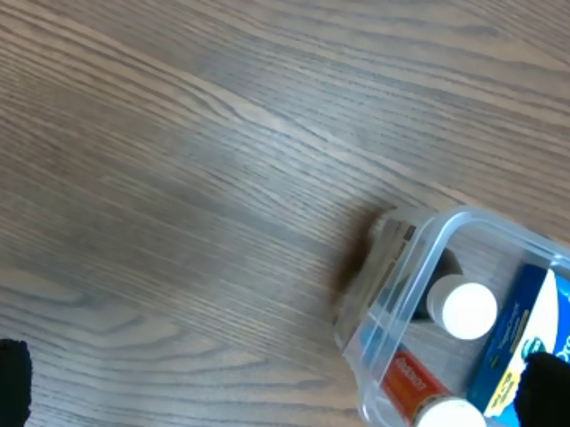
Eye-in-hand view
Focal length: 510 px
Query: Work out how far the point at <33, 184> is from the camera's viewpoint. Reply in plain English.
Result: In this image, the depth of the point at <33, 184> is roughly 32.0 centimeters.
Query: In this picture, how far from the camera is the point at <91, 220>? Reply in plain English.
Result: Along the camera's viewing axis, the point at <91, 220> is 32.9 centimeters out.
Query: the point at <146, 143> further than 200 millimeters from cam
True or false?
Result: true
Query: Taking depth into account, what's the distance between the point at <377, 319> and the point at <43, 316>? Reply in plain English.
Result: The distance from the point at <377, 319> to the point at <43, 316> is 21.4 centimeters.
